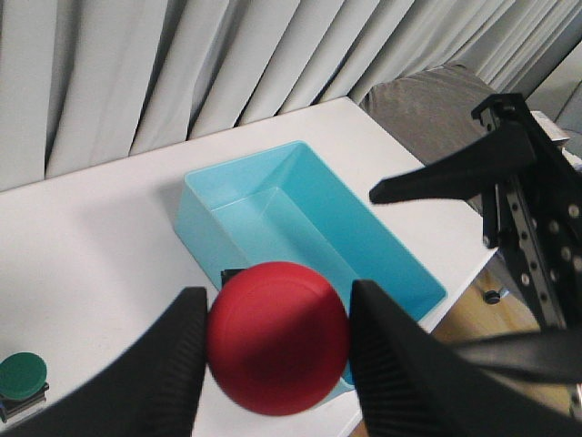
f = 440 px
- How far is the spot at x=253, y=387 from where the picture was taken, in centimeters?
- About 10.4 centimeters.
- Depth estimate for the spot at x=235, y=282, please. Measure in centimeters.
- About 11.2 centimeters.
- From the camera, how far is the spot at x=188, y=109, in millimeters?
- About 683 millimeters.
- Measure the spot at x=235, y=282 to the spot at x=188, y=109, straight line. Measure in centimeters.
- About 60.9 centimeters.
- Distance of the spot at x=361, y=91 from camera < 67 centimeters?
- No.
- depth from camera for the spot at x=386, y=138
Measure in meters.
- About 1.039 meters.
